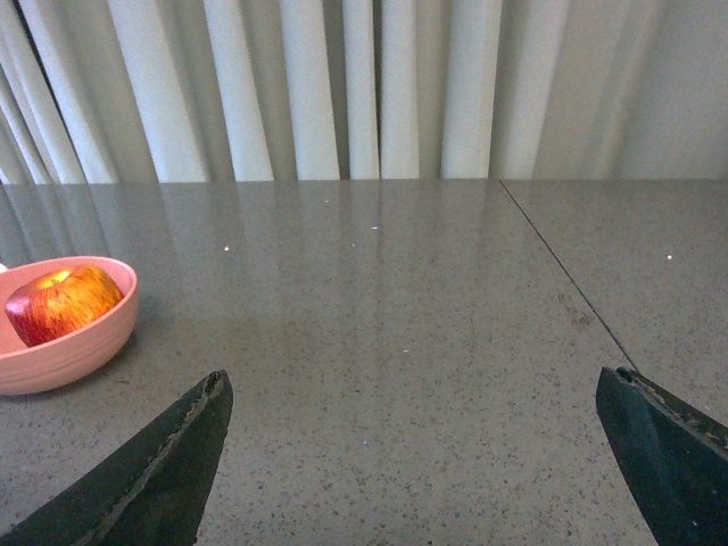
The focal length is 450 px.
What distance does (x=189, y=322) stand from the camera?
0.389m

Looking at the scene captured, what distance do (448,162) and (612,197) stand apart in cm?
24.2

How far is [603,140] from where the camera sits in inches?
28.03

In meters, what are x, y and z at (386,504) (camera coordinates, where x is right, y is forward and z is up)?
(0.012, 0.242, -0.121)

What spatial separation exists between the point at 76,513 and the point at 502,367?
31.0 centimetres

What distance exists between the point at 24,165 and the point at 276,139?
0.403m

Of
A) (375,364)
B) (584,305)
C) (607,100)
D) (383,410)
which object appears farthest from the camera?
(607,100)

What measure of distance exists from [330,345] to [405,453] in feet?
0.381

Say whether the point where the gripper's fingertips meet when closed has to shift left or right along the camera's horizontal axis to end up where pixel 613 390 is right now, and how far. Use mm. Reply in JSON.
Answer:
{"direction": "right", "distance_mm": 44}

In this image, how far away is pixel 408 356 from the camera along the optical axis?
347 mm

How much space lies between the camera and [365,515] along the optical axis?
23.7cm

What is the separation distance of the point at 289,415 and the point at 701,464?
0.835 feet

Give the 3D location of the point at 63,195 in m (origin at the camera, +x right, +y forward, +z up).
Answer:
(-0.447, 0.665, 0.124)

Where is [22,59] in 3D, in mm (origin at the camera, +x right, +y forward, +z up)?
(-464, 609, 297)

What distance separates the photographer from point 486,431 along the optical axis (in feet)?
0.929

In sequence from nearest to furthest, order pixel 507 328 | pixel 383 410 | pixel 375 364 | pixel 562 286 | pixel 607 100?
pixel 383 410, pixel 375 364, pixel 507 328, pixel 562 286, pixel 607 100

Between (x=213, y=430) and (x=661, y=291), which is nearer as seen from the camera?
(x=213, y=430)

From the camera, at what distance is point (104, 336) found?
1.014ft

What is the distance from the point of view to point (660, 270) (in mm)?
460

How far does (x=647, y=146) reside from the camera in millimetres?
709

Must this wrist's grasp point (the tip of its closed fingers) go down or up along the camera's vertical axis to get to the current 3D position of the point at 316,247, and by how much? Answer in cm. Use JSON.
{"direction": "up", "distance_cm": 5.8}

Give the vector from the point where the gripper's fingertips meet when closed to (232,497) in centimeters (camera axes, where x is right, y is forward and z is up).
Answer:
(-8.0, 14.6, -9.7)

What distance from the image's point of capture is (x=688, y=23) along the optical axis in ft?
2.029

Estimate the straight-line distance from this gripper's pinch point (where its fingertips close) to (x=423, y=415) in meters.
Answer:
0.209

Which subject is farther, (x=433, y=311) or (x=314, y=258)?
(x=314, y=258)

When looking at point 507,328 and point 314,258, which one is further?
point 314,258

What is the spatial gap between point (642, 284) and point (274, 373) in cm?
35.7
